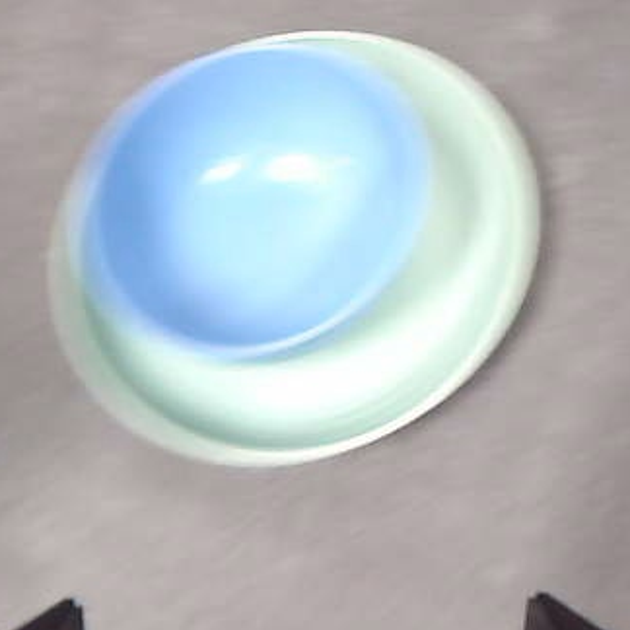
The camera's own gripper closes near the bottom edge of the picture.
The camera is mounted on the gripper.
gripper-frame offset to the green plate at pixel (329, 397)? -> Right: 11 mm; down: 54 mm; forward: 242 mm
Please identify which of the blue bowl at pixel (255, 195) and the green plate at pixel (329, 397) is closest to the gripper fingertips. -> The green plate
